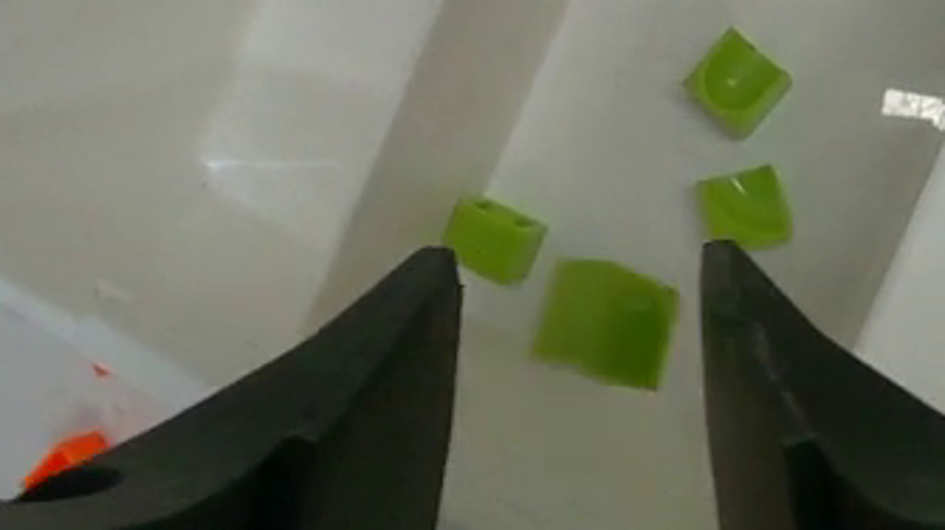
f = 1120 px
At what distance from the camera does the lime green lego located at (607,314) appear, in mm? approx. 246 millimetres
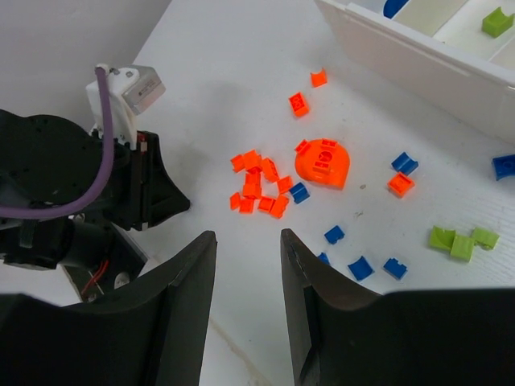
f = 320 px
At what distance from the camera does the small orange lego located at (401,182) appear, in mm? approx. 277 millimetres
